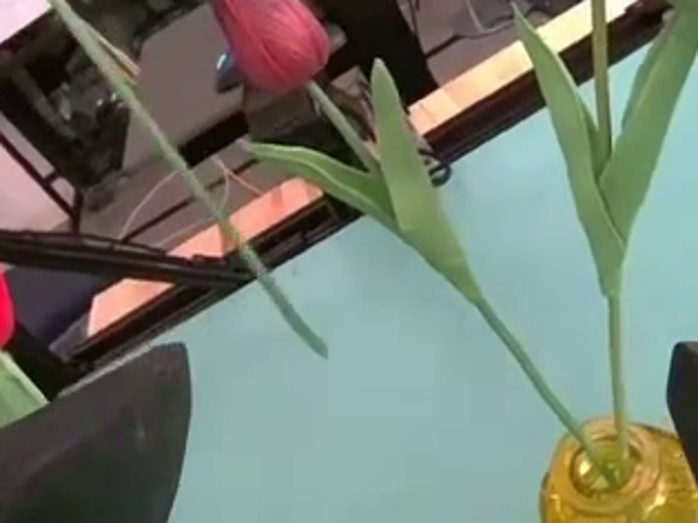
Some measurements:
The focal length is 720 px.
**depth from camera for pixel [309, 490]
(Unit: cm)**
49.8 centimetres.

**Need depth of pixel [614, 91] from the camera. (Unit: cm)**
62.5 centimetres.

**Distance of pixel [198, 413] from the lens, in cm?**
62.1 centimetres.

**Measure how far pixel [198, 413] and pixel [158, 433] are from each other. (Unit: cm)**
54.9 centimetres.

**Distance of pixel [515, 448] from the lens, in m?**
0.436 metres.

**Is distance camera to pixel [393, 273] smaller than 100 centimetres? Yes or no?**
Yes.

